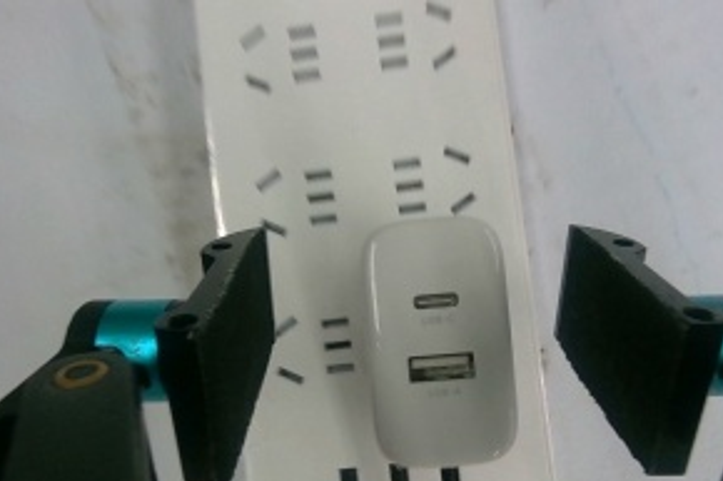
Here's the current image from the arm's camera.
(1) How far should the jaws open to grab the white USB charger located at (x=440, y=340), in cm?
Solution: approximately 3.9 centimeters
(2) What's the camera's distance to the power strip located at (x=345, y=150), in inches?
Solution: approximately 5.9 inches
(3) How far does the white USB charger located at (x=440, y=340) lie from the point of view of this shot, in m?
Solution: approximately 0.146 meters
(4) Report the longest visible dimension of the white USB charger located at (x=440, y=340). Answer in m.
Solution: approximately 0.066 meters
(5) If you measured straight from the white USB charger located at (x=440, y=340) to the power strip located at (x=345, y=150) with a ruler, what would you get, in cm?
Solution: approximately 5.9 centimeters
